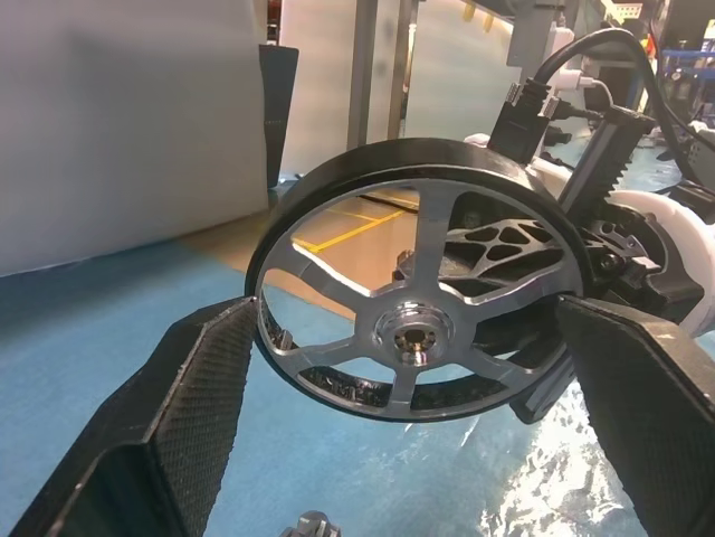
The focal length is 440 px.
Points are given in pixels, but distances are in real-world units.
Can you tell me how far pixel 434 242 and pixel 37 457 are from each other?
29.6 cm

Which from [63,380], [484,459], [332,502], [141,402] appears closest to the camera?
[141,402]

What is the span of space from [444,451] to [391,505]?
0.181ft

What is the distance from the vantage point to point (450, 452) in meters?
0.286

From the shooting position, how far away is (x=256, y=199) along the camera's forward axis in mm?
739

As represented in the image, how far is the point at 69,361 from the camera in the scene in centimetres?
35.1

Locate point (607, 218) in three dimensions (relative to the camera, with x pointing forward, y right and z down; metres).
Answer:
(0.152, 0.087, -0.019)

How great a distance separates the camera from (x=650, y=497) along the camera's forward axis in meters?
0.069

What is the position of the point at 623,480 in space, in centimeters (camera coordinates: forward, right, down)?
(7.6, 4.6, 3.6)

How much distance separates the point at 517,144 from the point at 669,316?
80 mm

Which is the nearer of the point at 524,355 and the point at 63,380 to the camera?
the point at 524,355

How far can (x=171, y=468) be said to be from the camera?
6.1 cm

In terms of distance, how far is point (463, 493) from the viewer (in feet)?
0.843

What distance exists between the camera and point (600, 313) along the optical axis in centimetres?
8.5

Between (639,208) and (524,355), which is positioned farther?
(639,208)

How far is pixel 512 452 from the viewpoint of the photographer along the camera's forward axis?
0.944 ft

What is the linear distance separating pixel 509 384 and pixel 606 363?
0.044 metres
